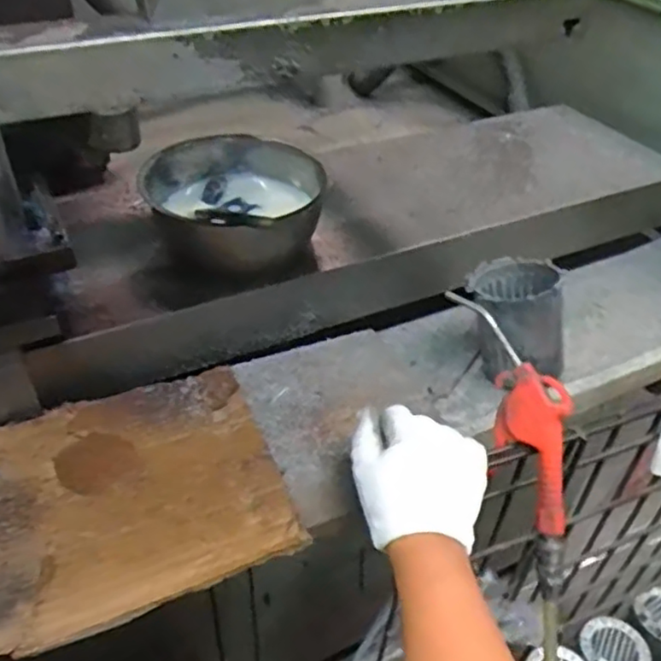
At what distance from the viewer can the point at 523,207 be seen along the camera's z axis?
2.631ft

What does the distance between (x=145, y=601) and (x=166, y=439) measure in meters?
0.148

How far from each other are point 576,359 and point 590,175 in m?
0.255

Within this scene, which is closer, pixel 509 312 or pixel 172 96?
pixel 172 96

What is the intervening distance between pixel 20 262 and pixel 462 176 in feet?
1.841

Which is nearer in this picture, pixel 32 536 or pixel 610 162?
pixel 32 536

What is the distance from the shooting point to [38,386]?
0.583 m

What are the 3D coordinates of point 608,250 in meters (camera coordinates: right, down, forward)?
(0.405, -0.116, 0.957)

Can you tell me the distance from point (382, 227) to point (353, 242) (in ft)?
0.134

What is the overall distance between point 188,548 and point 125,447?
0.117 m

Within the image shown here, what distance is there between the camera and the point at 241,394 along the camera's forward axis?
23.93 inches

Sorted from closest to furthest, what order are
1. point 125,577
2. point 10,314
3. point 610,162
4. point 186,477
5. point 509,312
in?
point 125,577 < point 186,477 < point 10,314 < point 509,312 < point 610,162

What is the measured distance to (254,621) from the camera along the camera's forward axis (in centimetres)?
93.4

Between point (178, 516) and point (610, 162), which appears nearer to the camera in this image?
point (178, 516)

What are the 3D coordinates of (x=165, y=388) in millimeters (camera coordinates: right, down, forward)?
(-154, 54, 611)

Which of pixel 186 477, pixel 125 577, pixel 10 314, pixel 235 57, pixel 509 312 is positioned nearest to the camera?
pixel 235 57

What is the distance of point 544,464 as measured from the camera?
52.5cm

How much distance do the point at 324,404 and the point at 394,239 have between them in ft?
0.749

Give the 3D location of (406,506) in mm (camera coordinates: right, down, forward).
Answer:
(54, 125, 467)

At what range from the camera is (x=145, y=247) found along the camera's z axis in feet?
2.268

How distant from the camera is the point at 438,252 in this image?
0.759m

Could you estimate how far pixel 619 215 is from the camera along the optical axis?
0.879 metres

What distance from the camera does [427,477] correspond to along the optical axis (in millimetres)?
477
